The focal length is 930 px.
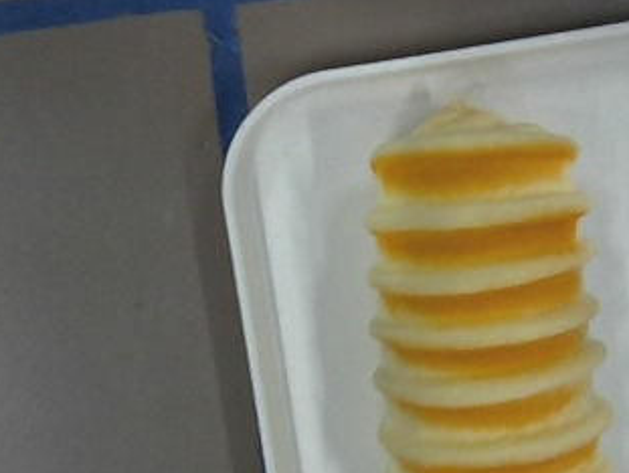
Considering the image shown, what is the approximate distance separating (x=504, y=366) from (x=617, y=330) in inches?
2.53

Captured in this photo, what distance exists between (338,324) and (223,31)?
9.7cm

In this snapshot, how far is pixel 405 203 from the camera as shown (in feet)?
0.867

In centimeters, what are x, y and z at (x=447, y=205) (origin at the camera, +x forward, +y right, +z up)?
(25.7, 3.6, 0.8)

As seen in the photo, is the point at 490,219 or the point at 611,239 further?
the point at 611,239

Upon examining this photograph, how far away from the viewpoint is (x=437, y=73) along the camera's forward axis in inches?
11.16

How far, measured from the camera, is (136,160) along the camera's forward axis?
283 millimetres

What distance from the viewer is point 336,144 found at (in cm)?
28.5

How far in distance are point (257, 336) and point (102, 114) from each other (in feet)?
0.274

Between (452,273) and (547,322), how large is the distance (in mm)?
28

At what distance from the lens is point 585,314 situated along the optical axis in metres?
0.262

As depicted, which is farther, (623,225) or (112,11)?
(623,225)

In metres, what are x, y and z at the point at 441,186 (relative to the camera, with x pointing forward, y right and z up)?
(0.258, 0.035, 0.014)

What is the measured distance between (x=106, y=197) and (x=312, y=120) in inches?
2.65

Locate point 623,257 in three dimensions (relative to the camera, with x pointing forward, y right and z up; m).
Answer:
(0.299, 0.097, -0.007)

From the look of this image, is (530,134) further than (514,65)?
No

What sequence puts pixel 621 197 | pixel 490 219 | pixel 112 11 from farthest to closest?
pixel 621 197
pixel 112 11
pixel 490 219

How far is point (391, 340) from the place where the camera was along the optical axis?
0.269 meters

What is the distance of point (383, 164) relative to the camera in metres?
0.267

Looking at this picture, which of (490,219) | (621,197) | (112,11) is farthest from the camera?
(621,197)

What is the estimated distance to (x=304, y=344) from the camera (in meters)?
0.295

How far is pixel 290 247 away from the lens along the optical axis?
289mm

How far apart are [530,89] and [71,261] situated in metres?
0.150
